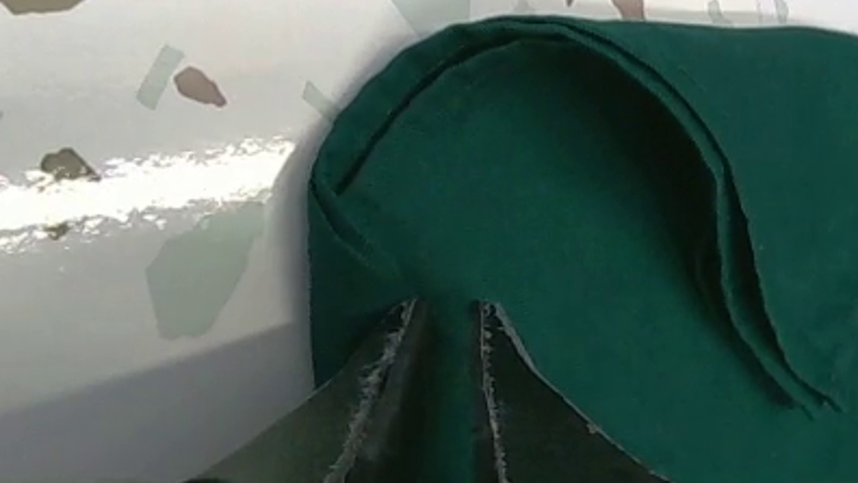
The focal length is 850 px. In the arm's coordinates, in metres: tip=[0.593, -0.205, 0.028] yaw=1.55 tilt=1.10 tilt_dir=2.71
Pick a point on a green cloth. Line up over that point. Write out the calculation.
Green cloth: at (705, 217)
Going straight down, the gripper lands at: (408, 306)
Gap right in the picture ≈ 0.089 m
Gap up in the picture ≈ 0.020 m
Picture right, in the arm's axes = (cos(yaw), sin(yaw)) = (cos(1.55), sin(1.55)) = (0.021, 1.000)
Picture up, in the arm's axes = (-sin(yaw), cos(yaw)) = (-1.000, 0.021)
Move = gap right × picture right + gap up × picture up = 0.089 × (0.021, 1.000) + 0.020 × (-1.000, 0.021) = (-0.018, 0.089) m
Goal = tip + move = (0.593, -0.205) + (-0.018, 0.089) = (0.575, -0.116) m
Distance to move = √((-0.018)² + 0.089²) = 0.091 m
Lined up before the move (within 0.02 m)? 0.091 ≥ 0.02, so no
